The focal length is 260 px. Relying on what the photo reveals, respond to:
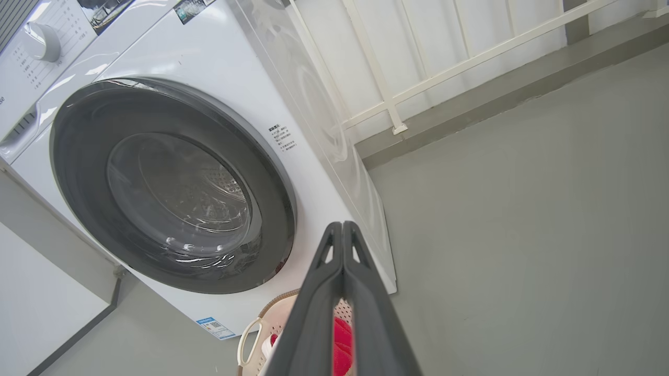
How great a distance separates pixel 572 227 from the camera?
22.30 inches

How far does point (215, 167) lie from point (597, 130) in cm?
108.1

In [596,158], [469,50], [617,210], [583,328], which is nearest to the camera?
[583,328]

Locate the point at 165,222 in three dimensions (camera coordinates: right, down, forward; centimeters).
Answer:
(-40.2, 3.5, 62.3)

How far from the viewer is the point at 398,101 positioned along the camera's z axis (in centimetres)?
126.2

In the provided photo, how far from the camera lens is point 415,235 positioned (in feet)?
2.631

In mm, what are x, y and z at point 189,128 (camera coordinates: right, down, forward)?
(-227, -128, 411)

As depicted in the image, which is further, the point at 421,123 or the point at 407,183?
the point at 421,123

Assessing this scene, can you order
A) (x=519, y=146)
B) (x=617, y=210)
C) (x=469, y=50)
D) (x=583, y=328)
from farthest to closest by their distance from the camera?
(x=469, y=50) → (x=519, y=146) → (x=617, y=210) → (x=583, y=328)

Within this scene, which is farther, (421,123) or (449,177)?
(421,123)

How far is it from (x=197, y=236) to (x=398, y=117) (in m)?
1.073

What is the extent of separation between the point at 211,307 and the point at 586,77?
163.4 centimetres

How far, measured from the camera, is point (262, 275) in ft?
1.902

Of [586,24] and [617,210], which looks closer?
[617,210]

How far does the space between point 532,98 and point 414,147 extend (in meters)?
0.530

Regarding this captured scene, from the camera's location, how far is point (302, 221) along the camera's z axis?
53.4 cm

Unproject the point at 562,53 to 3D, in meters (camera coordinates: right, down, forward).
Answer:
(1.070, -0.721, 1.138)

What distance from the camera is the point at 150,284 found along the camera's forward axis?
2.271 feet

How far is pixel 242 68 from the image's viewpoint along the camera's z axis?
385 mm

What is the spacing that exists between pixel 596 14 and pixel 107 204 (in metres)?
2.012

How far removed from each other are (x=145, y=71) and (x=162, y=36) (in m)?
0.065

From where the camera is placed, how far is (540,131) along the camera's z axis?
2.918ft

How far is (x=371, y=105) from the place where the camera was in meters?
1.348
